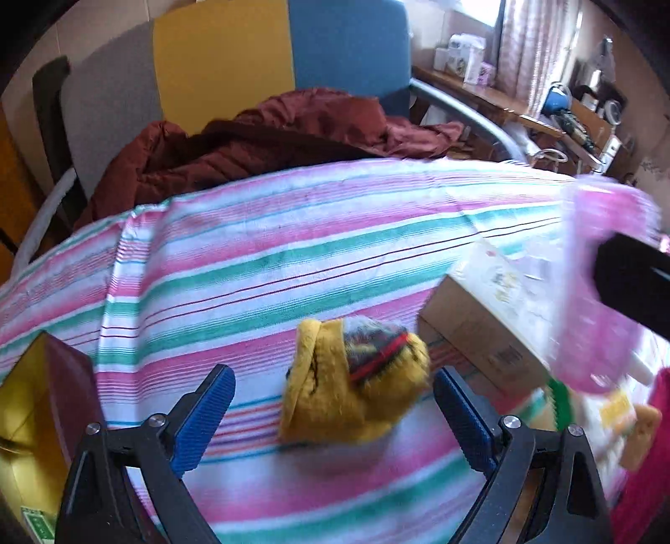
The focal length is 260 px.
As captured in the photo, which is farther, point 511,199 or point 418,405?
point 511,199

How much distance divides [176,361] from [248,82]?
0.699 m

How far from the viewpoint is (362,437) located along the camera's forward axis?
0.353ft

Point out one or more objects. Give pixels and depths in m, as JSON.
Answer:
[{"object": "yellow plush slipper", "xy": [352, 385], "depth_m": 0.104}, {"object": "flat cardboard box", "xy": [482, 318], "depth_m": 0.123}]

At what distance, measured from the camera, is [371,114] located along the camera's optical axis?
0.319 meters

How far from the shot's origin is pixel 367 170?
254 mm

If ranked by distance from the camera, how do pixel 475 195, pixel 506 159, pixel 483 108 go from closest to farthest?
1. pixel 475 195
2. pixel 506 159
3. pixel 483 108

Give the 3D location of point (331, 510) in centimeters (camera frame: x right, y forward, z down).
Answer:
(-0.1, 10.1, 11.7)

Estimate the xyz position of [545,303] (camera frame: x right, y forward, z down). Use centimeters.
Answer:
(13.3, 12.0, 0.7)

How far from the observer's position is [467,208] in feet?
0.760

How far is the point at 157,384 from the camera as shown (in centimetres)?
13.2

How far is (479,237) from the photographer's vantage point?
21.0cm

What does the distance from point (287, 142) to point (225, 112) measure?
443 mm

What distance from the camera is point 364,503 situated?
104 mm

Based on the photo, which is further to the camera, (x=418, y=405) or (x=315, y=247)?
(x=315, y=247)

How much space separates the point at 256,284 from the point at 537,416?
0.230 m

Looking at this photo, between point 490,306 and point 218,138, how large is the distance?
379 mm

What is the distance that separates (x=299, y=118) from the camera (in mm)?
299
